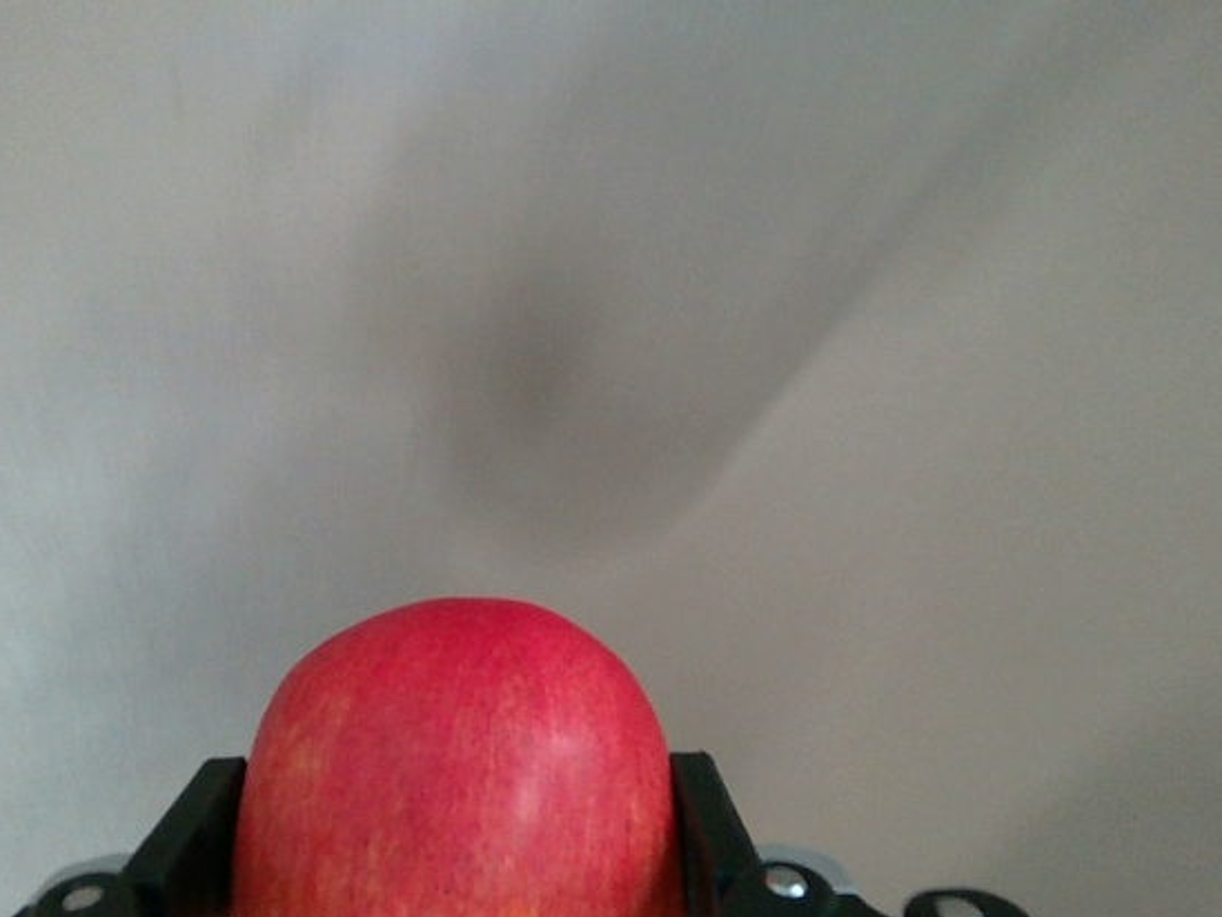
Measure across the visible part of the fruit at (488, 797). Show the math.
True size ~ 6.7 cm
Endpoints: (243, 797), (671, 797)
Size in the image = 671 - 243 = 428 px
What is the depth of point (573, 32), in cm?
19.4
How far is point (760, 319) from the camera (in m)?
0.226
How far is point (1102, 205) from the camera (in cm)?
22.4
